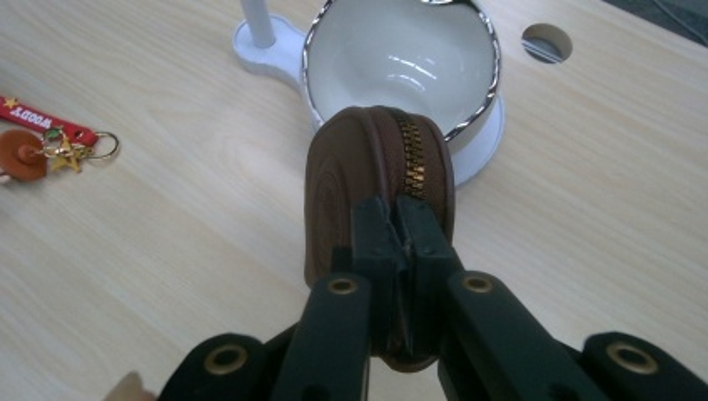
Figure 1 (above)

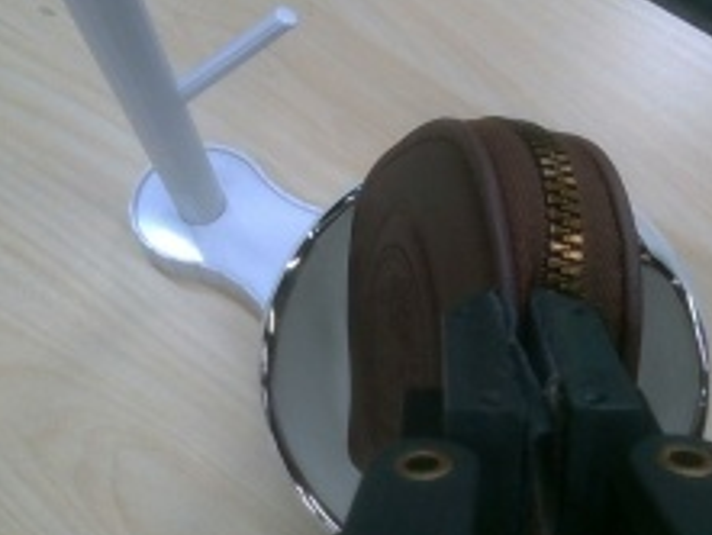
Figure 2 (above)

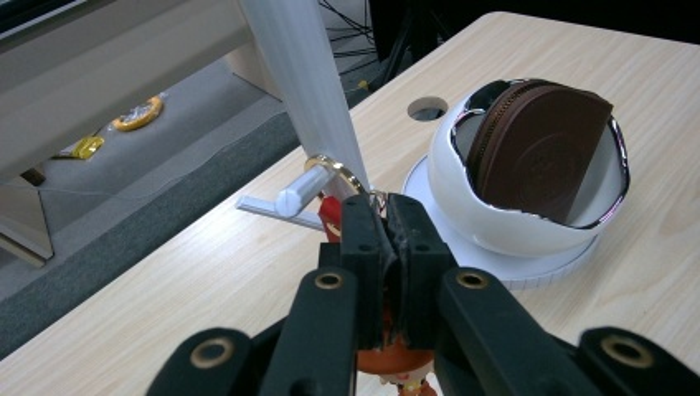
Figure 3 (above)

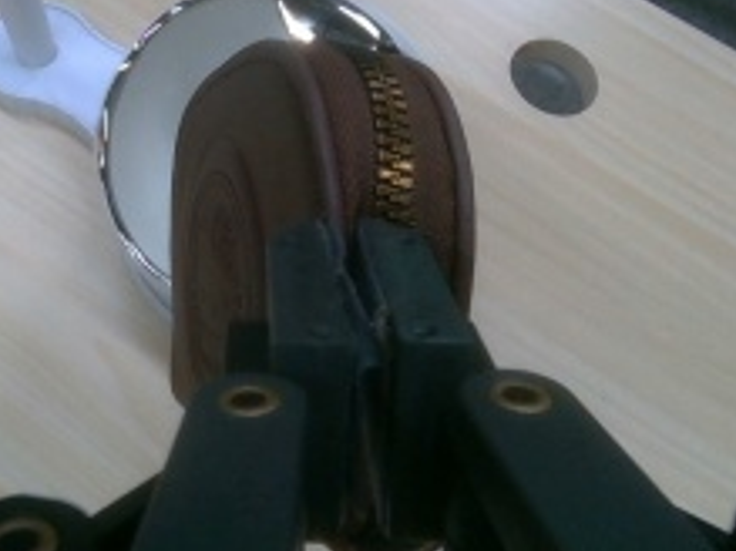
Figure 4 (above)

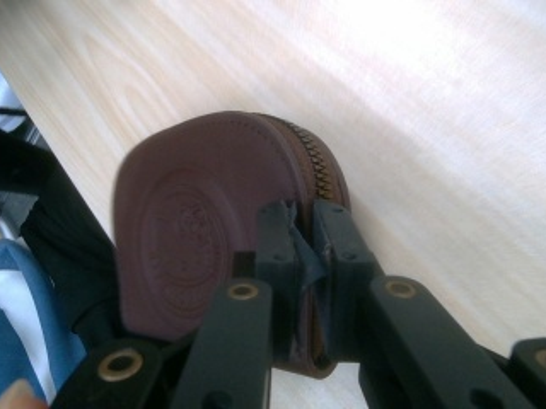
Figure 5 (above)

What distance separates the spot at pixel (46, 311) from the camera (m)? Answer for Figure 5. 0.211
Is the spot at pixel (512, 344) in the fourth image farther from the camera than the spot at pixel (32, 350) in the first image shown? Yes
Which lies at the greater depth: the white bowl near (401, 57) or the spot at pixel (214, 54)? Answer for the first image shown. spot at pixel (214, 54)
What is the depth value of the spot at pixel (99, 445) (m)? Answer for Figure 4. 0.295
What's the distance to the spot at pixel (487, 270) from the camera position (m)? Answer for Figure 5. 0.123
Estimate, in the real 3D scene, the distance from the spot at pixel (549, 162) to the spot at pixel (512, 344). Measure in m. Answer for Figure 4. 0.103
